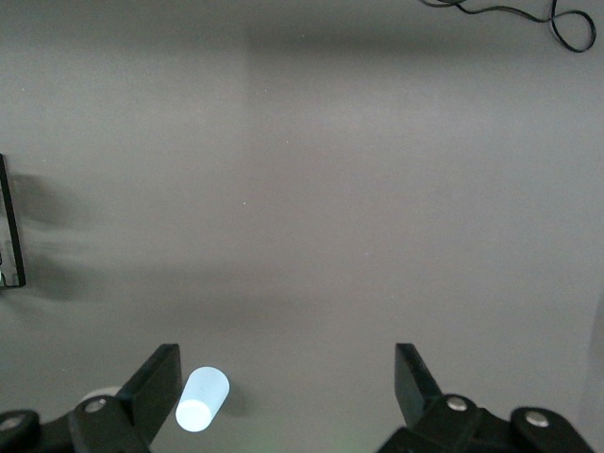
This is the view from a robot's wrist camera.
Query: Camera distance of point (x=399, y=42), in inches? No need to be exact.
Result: 21 in
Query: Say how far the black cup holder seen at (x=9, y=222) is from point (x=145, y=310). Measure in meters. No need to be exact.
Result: 0.27 m
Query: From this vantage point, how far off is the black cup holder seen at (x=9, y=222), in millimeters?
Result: 605 mm
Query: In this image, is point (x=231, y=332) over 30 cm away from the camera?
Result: yes
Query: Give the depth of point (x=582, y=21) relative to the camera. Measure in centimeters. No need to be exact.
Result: 53 cm
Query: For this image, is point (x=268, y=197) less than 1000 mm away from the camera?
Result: yes
